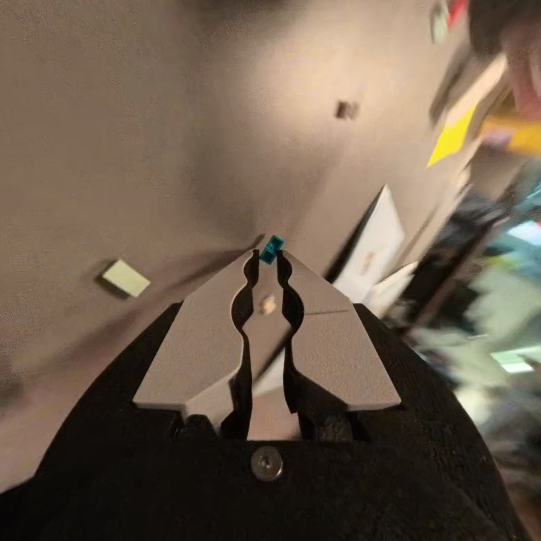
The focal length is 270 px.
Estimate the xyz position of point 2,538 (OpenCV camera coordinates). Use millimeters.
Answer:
(-114, 114, 111)

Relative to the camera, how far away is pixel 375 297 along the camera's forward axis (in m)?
0.455

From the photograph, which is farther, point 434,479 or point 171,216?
point 171,216

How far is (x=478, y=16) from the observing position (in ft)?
0.307

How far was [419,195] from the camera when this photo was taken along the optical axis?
0.338 meters

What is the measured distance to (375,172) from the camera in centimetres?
21.8

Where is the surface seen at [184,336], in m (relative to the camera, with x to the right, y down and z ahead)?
(-0.026, 0.020, 0.082)

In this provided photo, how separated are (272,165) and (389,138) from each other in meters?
0.123

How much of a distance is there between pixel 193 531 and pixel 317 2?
16.0cm

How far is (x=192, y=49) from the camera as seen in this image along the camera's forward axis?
84 millimetres

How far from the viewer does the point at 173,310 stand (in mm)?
92

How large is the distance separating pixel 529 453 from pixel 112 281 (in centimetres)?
596.2

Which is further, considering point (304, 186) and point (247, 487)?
point (304, 186)

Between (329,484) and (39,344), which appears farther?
(39,344)

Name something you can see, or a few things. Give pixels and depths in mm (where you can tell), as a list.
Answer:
- grey table (87, 95): 71 mm
- tiny teal brick (270, 249)

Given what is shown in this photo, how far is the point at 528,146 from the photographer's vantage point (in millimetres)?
356

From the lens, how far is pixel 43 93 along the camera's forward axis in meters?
0.065
